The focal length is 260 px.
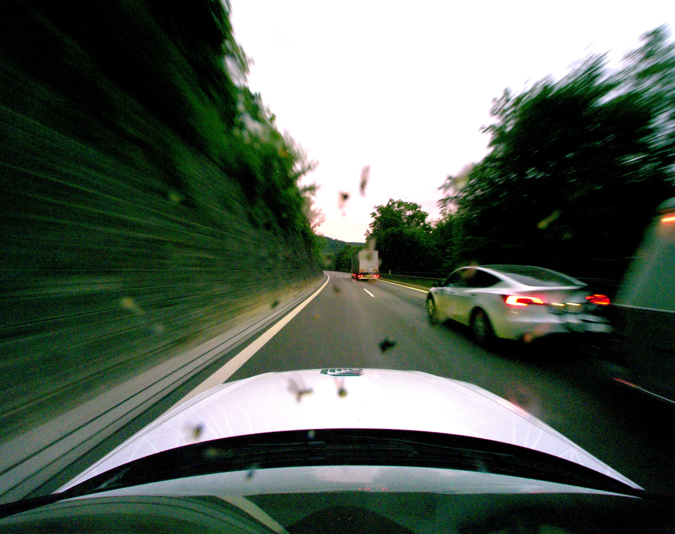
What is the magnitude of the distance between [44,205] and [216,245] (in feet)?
13.2

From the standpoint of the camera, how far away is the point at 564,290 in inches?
146

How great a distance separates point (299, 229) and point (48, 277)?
2347 centimetres

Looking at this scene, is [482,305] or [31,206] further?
[482,305]

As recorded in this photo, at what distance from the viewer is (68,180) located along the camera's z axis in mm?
3442

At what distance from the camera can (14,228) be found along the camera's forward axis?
270 cm

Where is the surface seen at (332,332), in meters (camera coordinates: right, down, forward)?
(-0.13, 1.57, 6.38)

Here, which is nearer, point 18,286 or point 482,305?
point 18,286

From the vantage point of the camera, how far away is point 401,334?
610 cm

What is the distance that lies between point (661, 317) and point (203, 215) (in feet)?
26.1

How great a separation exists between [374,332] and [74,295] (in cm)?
522

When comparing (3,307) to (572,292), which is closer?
(3,307)

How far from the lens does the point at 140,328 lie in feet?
12.8

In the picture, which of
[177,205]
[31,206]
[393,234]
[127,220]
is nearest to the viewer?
[31,206]

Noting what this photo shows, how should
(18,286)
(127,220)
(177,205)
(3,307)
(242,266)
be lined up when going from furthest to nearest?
1. (242,266)
2. (177,205)
3. (127,220)
4. (18,286)
5. (3,307)

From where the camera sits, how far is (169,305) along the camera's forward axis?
15.2ft

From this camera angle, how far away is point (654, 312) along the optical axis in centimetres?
238

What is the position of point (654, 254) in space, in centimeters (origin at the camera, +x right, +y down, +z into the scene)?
(344, -14, 284)

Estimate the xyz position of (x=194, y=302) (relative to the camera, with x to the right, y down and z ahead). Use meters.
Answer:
(-2.95, 0.73, 5.40)

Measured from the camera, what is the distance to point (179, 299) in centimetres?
498

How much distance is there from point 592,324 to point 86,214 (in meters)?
6.96

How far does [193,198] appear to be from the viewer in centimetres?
649

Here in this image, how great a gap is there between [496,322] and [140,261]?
6134 mm
